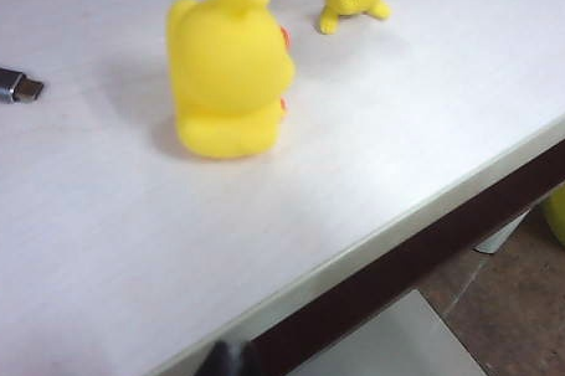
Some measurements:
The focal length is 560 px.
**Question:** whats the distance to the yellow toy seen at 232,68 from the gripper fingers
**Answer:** Distance from the claw tips to the yellow toy seen at 232,68 is estimated at 0.088m.

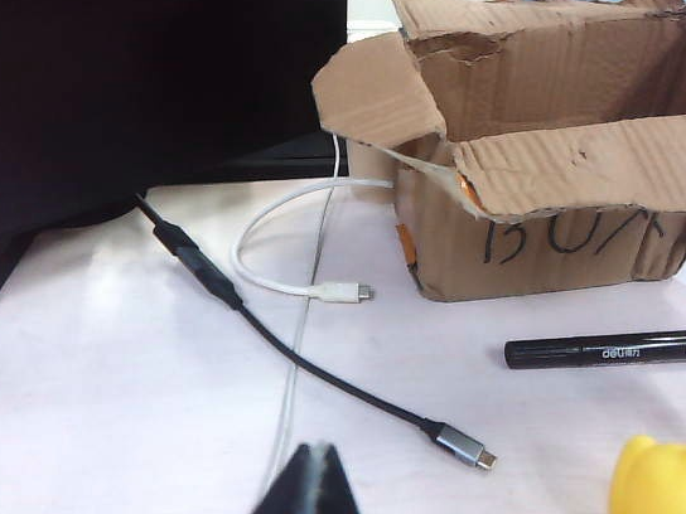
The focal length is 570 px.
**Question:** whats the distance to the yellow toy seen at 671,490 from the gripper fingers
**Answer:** Distance from the claw tips to the yellow toy seen at 671,490 is estimated at 0.171m.

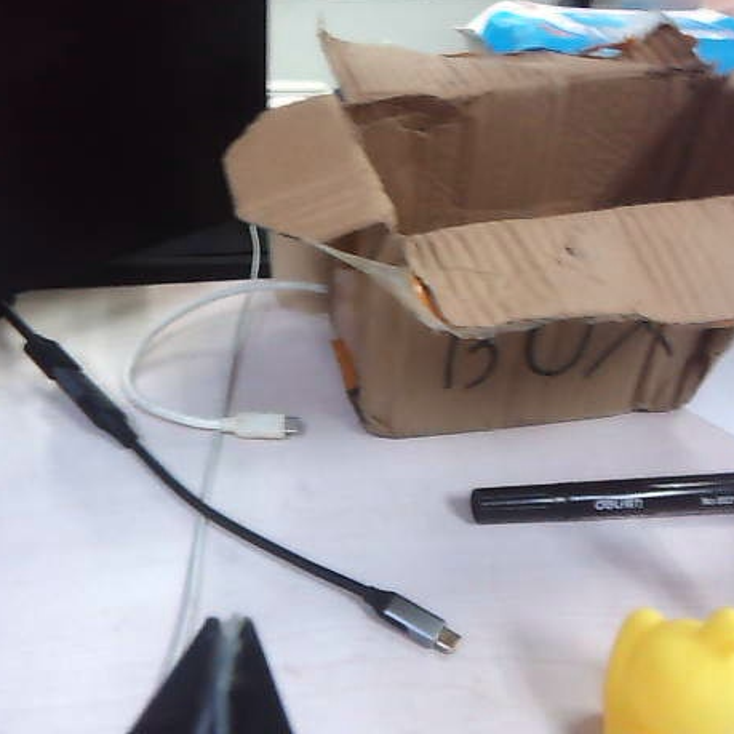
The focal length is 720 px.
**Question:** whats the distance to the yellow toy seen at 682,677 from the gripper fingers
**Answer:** Distance from the claw tips to the yellow toy seen at 682,677 is estimated at 0.171m.

